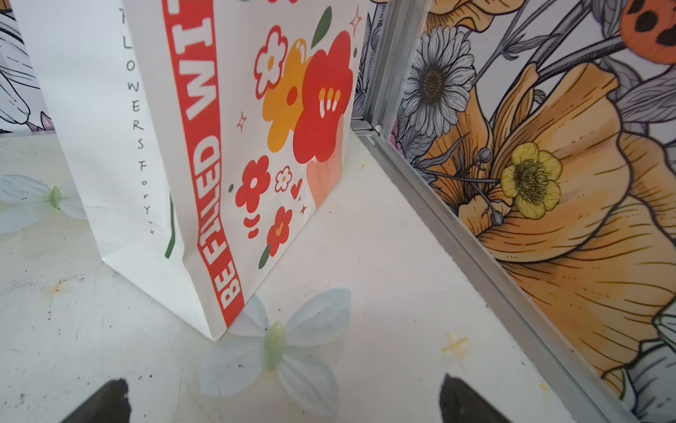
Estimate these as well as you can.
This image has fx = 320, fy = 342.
what is distance between pixel <220, 139> and pixel <557, 146>
[centimeters] Number only.
Answer: 28.9
Pixel <483, 48> closer than 80cm to the lens? Write 1 for yes and 0 for no.
Answer: 1
How far from the camera would you say pixel <373, 390> is? [centimeters] Number only.
Answer: 21.0
How far away does pixel <168, 422> sit from the point where this was shot? [centimeters] Number only.
Answer: 16.6
